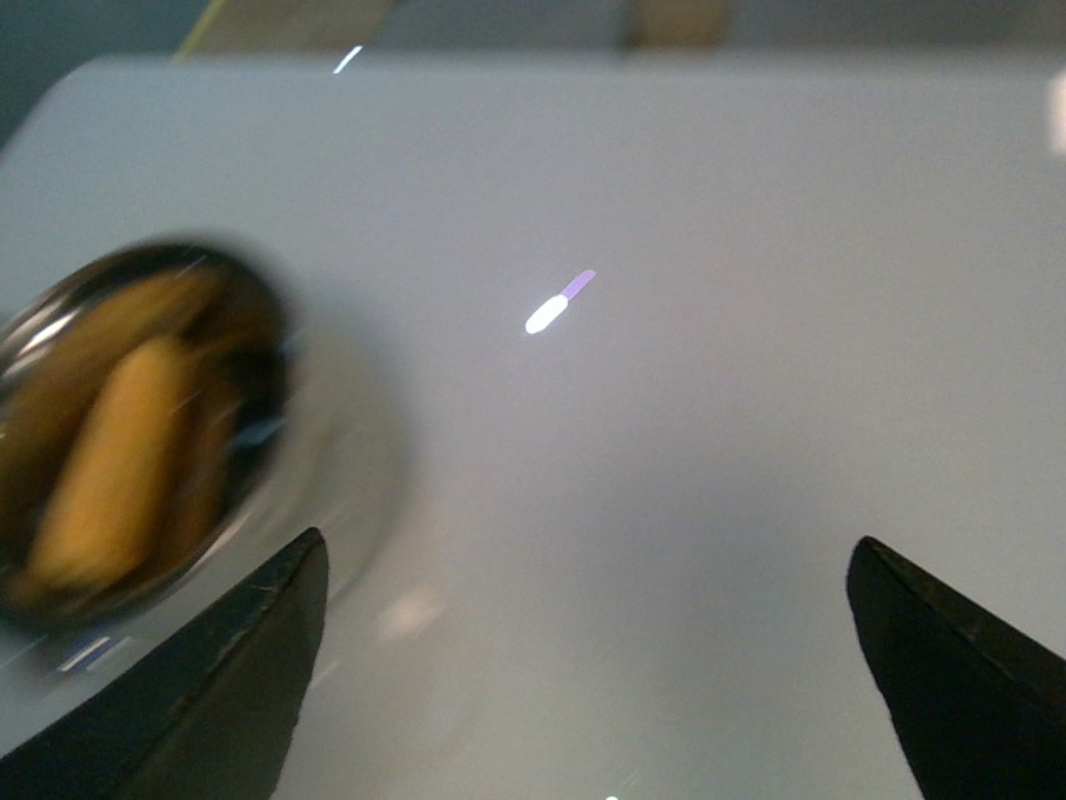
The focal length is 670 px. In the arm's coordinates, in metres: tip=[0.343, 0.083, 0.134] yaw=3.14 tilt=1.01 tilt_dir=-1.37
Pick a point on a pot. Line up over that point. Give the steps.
Pot: pixel (132, 432)
Going straight down, the gripper lands at: (707, 686)
Offset right in the picture ~ -0.294 m
Offset up in the picture ~ 0.125 m
Picture right, in the arm's axes = (cos(yaw), sin(yaw)) = (cos(3.14), sin(3.14)) = (-1.000, 0.002)
Picture up, in the arm's axes = (-sin(yaw), cos(yaw)) = (-0.002, -1.000)
Move = offset right * picture right + offset up * picture up = -0.294 * (-1.000, 0.002) + 0.125 * (-0.002, -1.000) = (0.294, -0.126) m
Goal = tip + move = (0.343, 0.083) + (0.294, -0.126) = (0.637, -0.043) m
Length of the move = sqrt(0.294**2 + (-0.126)**2) = 0.320 m
Lined up before moving (within 0.02 m)? 0.320 >= 0.02, so no
